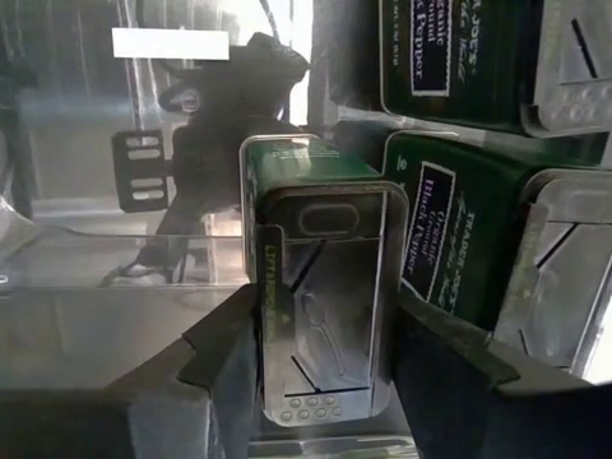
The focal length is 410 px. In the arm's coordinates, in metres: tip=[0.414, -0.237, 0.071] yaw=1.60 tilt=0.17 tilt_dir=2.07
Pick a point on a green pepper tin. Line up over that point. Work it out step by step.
Green pepper tin: at (324, 300)
Where the gripper would land: (323, 302)
Offset right in the image ~ -0.006 m
Offset up in the image ~ 0.011 m
Image right, in the arm's axes = (cos(yaw), sin(yaw)) = (cos(1.60), sin(1.60)) = (-0.029, 1.000)
Image up, in the arm's axes = (-sin(yaw), cos(yaw)) = (-1.000, -0.029)
Move = offset right * image right + offset up * image up = -0.006 * (-0.029, 1.000) + 0.011 * (-1.000, -0.029) = (-0.011, -0.006) m
Target = tip + move = (0.414, -0.237) + (-0.011, -0.006) = (0.403, -0.243) m
Distance to move = sqrt((-0.011)**2 + (-0.006)**2) = 0.013 m
Lined up before the move (within 0.02 m)? 0.013 < 0.02, so yes
